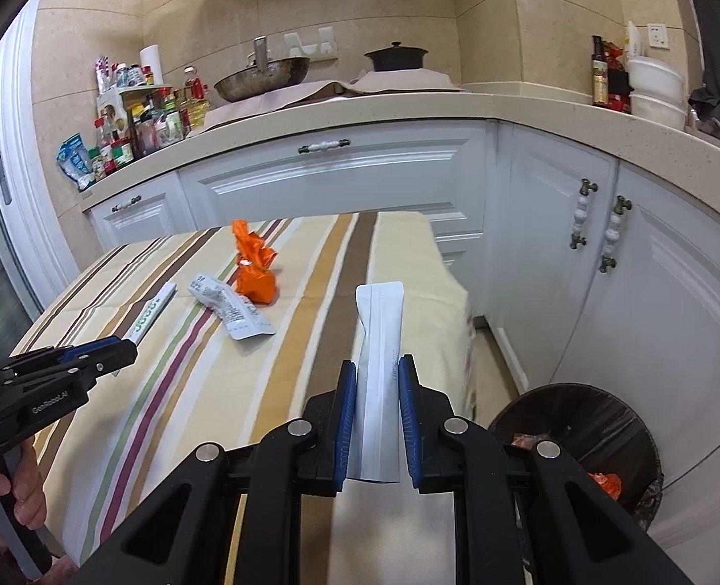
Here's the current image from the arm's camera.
- camera range to the white cabinets seen at (546, 239): 0.513 meters.
- farther item, the plain white sachet seen at (380, 358) vs the black liner seen at (595, 437): The black liner.
- straight-line distance the black liner seen at (595, 437) to the wok seen at (264, 78): 1.080 meters.
- farther object (the black pot seen at (396, 58) | the spot at pixel (381, 120)): The black pot seen at (396, 58).
- depth to the wok seen at (264, 78): 0.666 meters.
